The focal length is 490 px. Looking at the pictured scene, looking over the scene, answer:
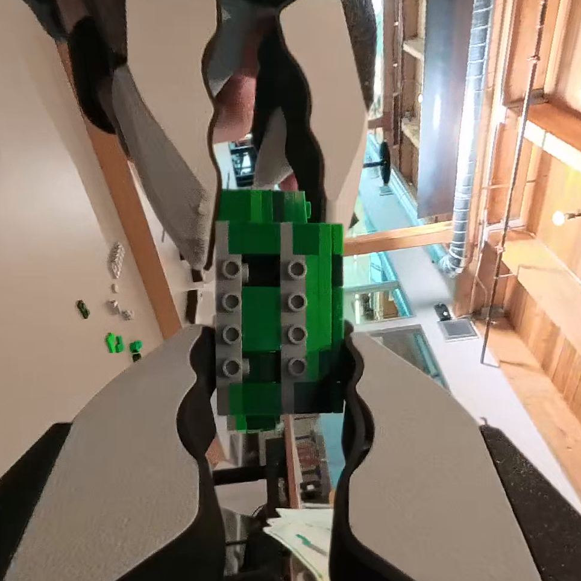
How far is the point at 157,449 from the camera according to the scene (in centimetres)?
8.2

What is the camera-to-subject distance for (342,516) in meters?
0.070

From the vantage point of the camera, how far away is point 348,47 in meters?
0.178

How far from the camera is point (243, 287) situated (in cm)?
12.3

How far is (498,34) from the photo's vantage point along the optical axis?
4560 mm

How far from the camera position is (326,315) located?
0.123 m

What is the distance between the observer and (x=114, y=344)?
1.598 feet
